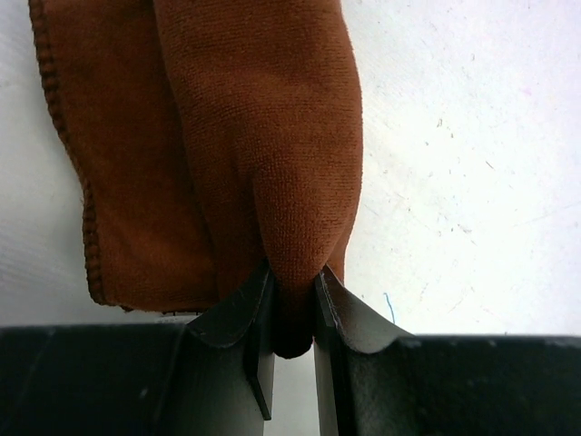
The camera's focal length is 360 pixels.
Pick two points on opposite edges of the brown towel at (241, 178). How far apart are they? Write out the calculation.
Real size ≈ 11.5 cm
Edges: (80, 178), (360, 178)
Apparent size = 360 - 80 = 280 px
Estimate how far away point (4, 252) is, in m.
0.139
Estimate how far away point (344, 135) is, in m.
0.135
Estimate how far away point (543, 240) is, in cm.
31.8
